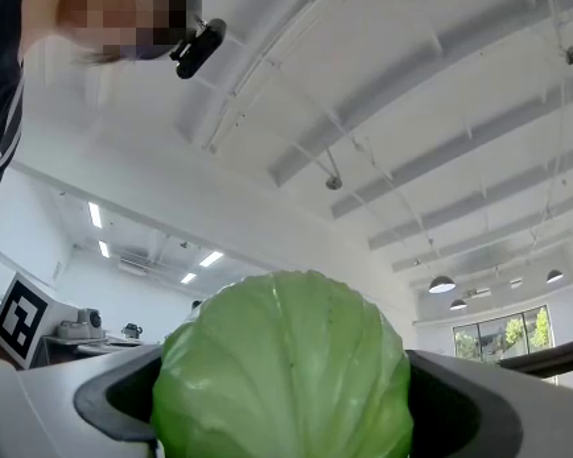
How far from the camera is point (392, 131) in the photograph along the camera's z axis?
264.0cm

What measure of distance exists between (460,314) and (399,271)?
2930mm

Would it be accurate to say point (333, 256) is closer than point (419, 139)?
No

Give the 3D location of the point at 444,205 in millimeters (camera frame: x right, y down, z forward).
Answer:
(3377, -603, 3657)

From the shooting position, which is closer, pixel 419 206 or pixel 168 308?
pixel 419 206

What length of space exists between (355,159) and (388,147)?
1.815 feet

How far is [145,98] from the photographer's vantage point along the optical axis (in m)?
2.026

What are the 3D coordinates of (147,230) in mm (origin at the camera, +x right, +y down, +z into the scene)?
(-3697, -52, 4692)

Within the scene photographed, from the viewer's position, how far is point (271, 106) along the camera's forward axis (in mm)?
2375

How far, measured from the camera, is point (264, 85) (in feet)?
6.317

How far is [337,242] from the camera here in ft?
13.786

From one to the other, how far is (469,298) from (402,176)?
5.305 meters

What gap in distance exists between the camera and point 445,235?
13.868ft

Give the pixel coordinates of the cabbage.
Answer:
(281,393)

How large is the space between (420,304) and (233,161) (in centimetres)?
768.2

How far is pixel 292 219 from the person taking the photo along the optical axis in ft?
11.301

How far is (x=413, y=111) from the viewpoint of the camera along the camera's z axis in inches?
91.52

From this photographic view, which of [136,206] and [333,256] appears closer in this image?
[136,206]
